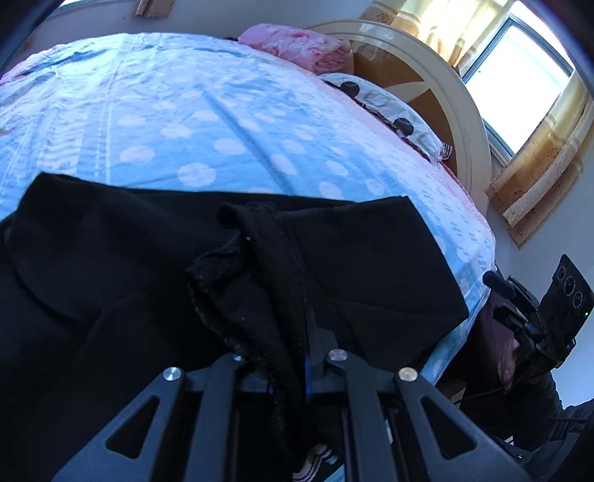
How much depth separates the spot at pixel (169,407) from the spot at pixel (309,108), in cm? About 33.9 cm.
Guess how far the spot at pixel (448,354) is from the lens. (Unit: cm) The camera is 18.2 cm from the spot at pixel (448,354).
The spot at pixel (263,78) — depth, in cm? Close to 40.6 cm.
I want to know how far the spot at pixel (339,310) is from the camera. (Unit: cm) I'd estimate 14.1 cm.
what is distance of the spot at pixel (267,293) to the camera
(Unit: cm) Roughly 9.6 cm.
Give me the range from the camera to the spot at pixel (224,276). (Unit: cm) Roughly 9.6 cm.
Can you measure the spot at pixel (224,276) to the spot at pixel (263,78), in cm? My estimate is 51.8 cm.
